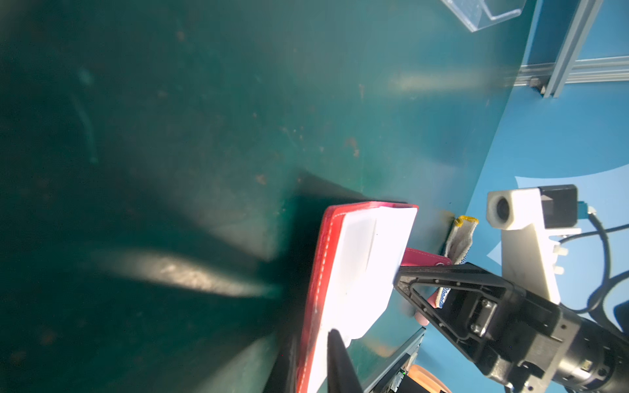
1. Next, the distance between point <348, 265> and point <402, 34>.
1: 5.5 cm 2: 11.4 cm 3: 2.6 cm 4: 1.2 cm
2
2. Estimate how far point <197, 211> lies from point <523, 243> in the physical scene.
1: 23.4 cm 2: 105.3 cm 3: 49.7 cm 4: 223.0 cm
1
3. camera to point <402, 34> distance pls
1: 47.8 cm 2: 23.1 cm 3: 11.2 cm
3
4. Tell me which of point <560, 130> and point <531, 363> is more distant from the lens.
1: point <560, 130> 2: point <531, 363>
1
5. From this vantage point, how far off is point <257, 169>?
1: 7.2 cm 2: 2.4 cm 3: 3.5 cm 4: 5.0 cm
1
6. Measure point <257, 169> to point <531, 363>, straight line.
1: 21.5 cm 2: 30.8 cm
1
